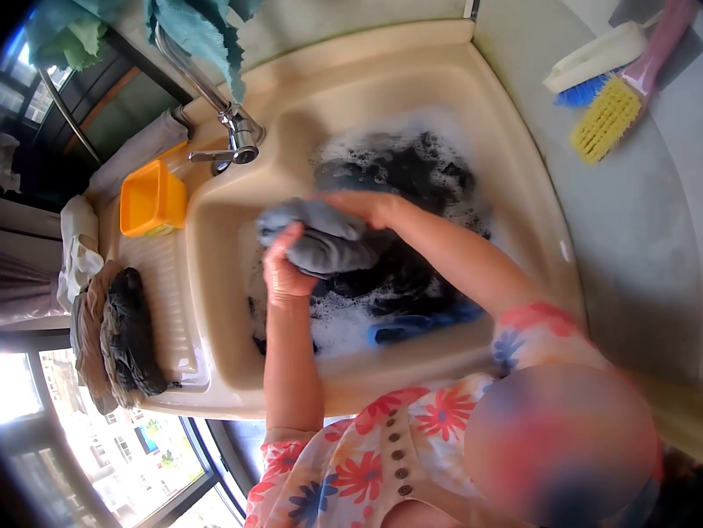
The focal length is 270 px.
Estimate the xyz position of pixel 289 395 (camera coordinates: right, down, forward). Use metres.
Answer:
(-0.082, 0.171, 0.316)

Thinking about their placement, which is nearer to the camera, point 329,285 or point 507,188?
point 507,188

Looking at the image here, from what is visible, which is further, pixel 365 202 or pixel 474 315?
pixel 474 315

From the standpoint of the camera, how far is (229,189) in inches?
16.21

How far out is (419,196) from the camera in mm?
487

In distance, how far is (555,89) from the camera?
0.173 metres

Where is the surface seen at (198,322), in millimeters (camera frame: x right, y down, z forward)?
(-269, 104, 412)

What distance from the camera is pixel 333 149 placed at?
512mm

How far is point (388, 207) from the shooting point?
13.63 inches

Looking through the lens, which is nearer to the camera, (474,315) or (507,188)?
(507,188)

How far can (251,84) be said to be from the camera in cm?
40.2

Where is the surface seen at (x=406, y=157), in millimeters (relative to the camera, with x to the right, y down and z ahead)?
(105, -208, 493)

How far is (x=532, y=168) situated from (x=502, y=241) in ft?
0.461

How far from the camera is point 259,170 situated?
0.409m

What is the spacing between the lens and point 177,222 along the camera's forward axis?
17.04 inches

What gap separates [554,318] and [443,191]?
0.337 metres

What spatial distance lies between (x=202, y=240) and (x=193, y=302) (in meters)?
0.110

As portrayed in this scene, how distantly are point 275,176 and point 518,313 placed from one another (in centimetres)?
39.1

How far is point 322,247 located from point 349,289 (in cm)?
17.8

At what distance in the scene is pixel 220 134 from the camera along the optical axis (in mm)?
467

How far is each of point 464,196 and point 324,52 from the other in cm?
38.3
